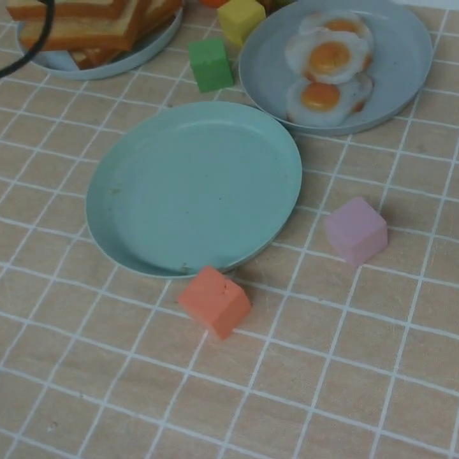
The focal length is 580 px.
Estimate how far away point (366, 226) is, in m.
0.453
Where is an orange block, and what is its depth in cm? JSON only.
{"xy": [213, 300], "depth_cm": 43.2}
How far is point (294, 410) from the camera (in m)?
0.416
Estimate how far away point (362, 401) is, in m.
0.415
